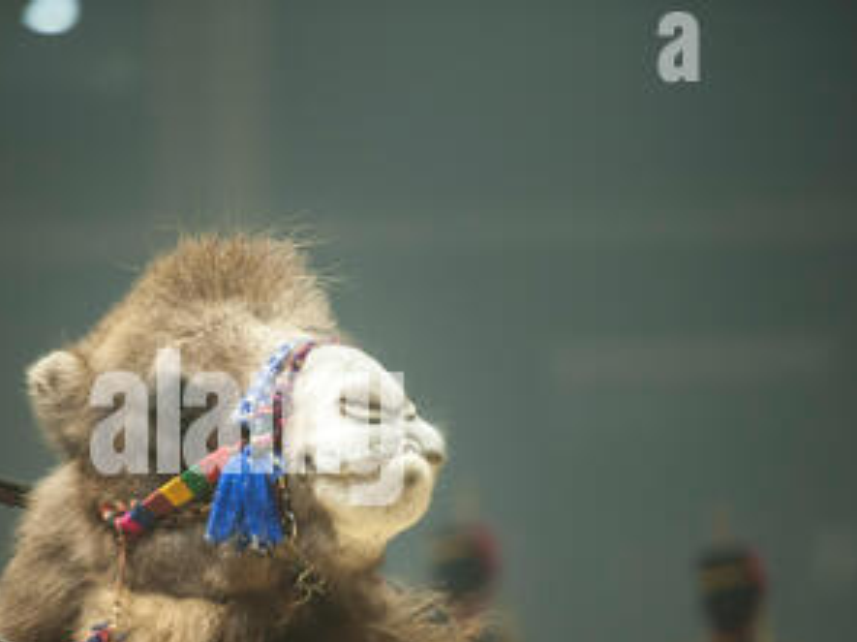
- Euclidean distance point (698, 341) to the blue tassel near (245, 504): 4 feet
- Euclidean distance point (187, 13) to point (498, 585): 4 feet
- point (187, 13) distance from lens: 11 feet
